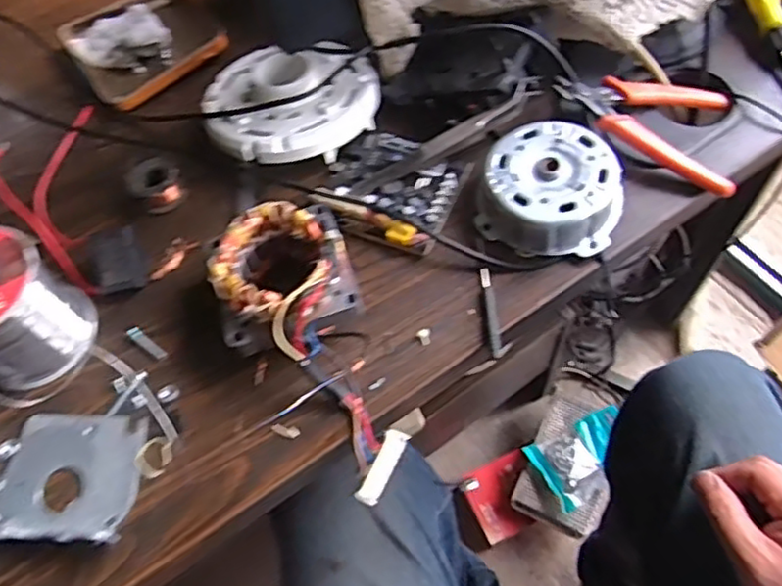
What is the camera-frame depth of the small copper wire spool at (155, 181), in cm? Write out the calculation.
Opposite edges: (146, 158), (164, 214)
Actual size across the view ≈ 3.8 cm
Apparent size = √((164 − 146)² + (214 − 158)²) = 59 px
Focal length ≈ 660 px
Depth = focal length × actual size / apparent size = 660 × 3.8 / 59 = 42.5 cm
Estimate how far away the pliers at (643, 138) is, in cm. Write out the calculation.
Opposite edges: (552, 86), (736, 185)
Actual size across the view ≈ 13.5 cm
Apparent size = √((736 − 552)² + (185 − 86)²) = 209 px
Depth = focal length × actual size / apparent size = 660 × 13.5 / 209 = 42.6 cm
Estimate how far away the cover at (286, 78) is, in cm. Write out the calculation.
Opposite edges: (200, 102), (381, 102)
Actual size across the view ≈ 12.0 cm
Apparent size = 381 − 200 = 181 px
Depth = focal length × actual size / apparent size = 660 × 12.0 / 181 = 43.8 cm
